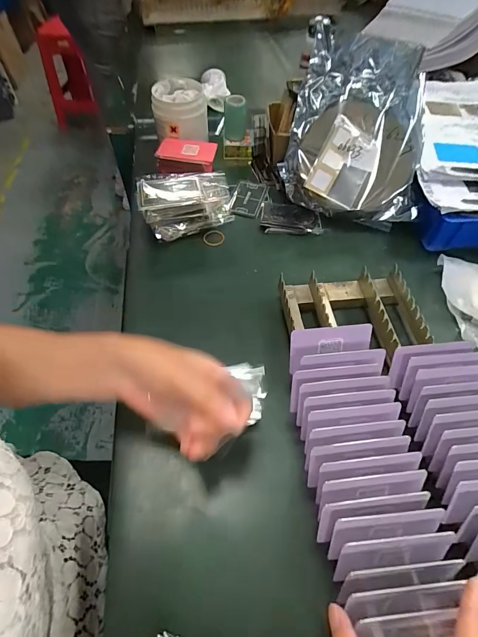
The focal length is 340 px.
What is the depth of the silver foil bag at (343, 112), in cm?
53.6
